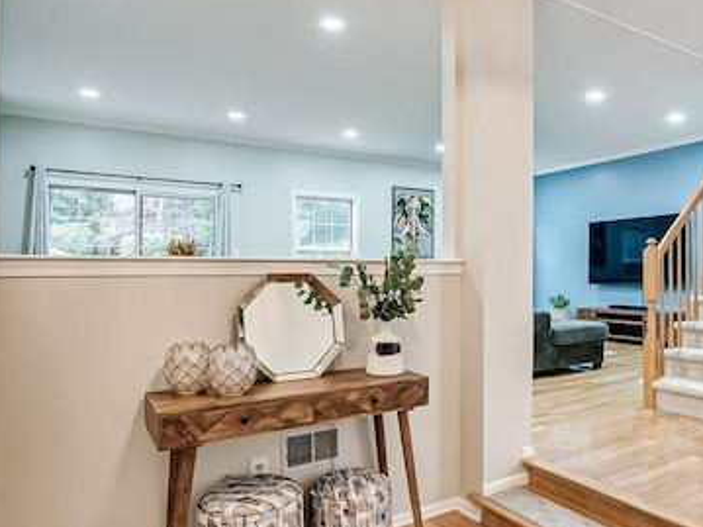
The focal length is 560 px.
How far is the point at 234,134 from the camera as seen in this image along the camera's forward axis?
7232 mm

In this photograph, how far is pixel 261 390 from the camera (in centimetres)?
218

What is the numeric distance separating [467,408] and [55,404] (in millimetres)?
1716

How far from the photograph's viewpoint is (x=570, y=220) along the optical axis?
27.9 feet

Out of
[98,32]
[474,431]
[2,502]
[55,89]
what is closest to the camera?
[2,502]

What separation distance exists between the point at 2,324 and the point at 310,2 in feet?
8.36

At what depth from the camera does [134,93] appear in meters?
5.83

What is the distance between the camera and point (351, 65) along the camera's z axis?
4711 millimetres

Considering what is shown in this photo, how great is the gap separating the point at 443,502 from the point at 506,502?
1.13 ft

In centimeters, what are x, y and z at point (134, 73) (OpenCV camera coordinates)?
(-177, -161, 526)

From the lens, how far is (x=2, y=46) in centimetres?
477

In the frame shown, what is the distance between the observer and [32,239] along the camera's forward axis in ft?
22.2

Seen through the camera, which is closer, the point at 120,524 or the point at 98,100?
the point at 120,524

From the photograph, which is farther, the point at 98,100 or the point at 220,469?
the point at 98,100

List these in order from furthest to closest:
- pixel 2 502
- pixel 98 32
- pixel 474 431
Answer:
pixel 98 32 > pixel 474 431 > pixel 2 502

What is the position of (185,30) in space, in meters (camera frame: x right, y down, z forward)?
(-1.11, -1.62, 4.25)

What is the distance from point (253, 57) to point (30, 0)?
142 centimetres

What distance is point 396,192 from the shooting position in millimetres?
8456

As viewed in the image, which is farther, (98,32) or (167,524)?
(98,32)

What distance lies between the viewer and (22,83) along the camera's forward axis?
570 centimetres

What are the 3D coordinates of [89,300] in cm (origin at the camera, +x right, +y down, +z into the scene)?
(-90, 13, 223)

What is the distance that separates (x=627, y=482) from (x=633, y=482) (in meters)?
0.03

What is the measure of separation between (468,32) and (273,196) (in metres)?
5.23
